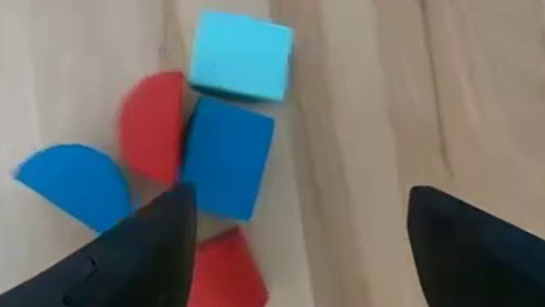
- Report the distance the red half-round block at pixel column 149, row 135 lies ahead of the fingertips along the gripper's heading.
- 6.2 centimeters
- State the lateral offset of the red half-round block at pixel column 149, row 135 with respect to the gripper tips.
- 4.5 centimeters left
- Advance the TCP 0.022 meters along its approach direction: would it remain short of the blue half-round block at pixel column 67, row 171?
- yes
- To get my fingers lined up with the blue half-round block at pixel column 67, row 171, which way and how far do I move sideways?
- 6.9 centimeters left
